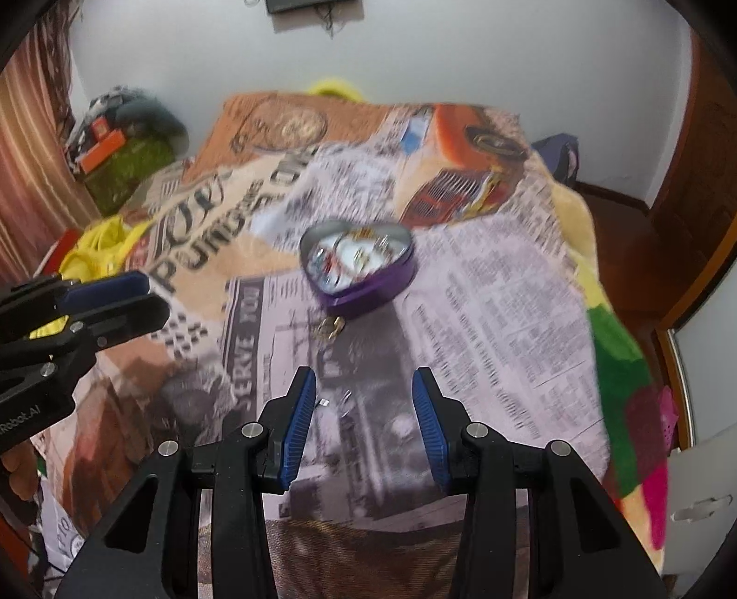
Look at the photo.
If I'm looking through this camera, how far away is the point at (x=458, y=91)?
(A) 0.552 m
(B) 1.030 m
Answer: B
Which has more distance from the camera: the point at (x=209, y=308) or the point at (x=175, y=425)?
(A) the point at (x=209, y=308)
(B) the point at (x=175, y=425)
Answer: A
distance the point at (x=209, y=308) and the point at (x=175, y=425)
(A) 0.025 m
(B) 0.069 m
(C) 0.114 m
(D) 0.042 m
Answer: C
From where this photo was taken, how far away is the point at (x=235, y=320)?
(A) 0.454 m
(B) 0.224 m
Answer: B
